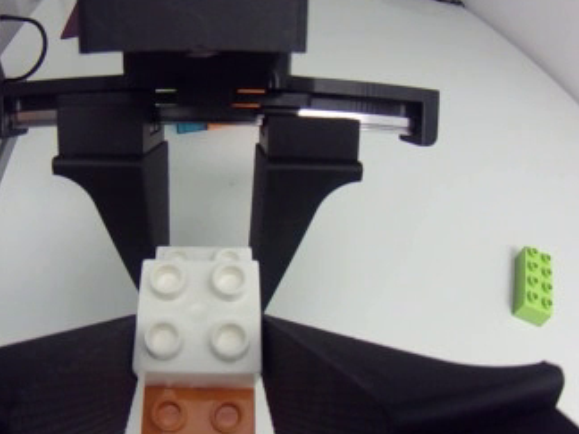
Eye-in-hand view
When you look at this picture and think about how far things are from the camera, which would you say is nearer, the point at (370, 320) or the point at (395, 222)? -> point at (370, 320)
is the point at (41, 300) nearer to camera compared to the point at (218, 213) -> yes
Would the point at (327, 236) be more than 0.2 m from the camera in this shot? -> yes
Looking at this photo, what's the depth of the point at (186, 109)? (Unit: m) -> 0.129
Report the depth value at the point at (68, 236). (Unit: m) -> 0.296
